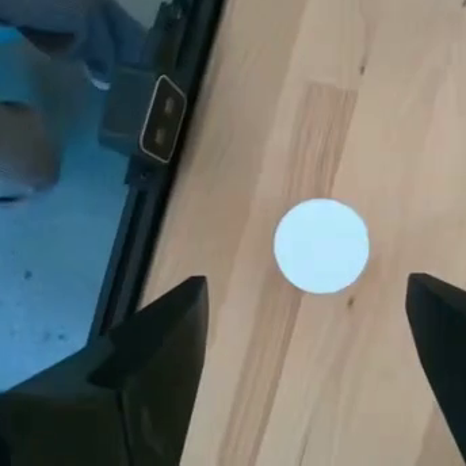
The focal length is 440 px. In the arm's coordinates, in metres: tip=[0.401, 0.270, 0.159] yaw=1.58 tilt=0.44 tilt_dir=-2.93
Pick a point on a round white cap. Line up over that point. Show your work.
Round white cap: pixel (321, 247)
Spot straight below the gripper: (310, 274)
Gap right in the picture ≈ 0.005 m
Gap up in the picture ≈ 0.013 m
Picture right, in the arm's axes = (cos(yaw), sin(yaw)) = (cos(1.58), sin(1.58)) = (-0.009, 1.000)
Picture up, in the arm's axes = (-sin(yaw), cos(yaw)) = (-1.000, -0.009)
Move = gap right * picture right + gap up * picture up = 0.005 * (-0.009, 1.000) + 0.013 * (-1.000, -0.009) = (-0.013, 0.005) m
New position = tip + move = (0.401, 0.270) + (-0.013, 0.005) = (0.388, 0.275) m
Length of the move = sqrt((-0.013)^2 + 0.005^2) = 0.014 m
Lined up already (within 0.02 m)? 0.014 < 0.02, so yes
